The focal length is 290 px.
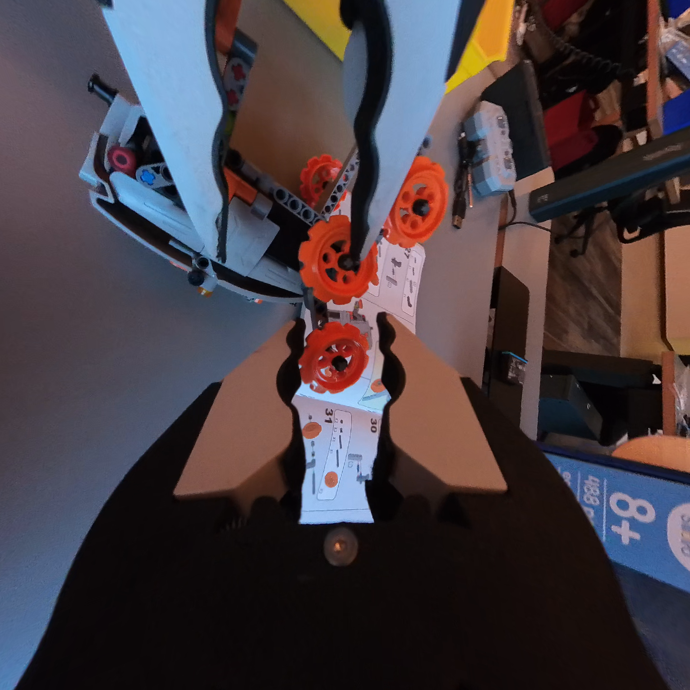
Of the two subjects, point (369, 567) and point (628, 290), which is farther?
point (628, 290)

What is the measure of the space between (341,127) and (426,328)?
20.8cm

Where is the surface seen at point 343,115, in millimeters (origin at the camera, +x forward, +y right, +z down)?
(261, -1, -208)

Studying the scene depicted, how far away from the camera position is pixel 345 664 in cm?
3.8

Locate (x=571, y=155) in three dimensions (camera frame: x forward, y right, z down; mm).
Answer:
(2277, 1785, -1488)

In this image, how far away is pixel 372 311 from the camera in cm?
26.4

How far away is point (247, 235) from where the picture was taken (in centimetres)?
13.7

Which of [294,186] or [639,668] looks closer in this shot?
[639,668]

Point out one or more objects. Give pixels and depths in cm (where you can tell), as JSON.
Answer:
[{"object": "white instruction sheet", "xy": [336, 448], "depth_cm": 23.5}, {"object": "cable", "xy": [460, 184]}, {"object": "yellow bin", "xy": [481, 37]}]

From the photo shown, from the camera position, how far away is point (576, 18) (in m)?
2.555

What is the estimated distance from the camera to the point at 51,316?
5.74 inches

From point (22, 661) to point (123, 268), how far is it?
194 mm

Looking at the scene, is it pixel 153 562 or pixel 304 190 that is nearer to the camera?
pixel 153 562

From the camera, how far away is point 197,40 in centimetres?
6.7

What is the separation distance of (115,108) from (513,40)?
10.468 ft

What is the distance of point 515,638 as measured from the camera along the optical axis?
1.59 inches

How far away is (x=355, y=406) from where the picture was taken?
25.2 centimetres

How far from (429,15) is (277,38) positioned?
0.742ft
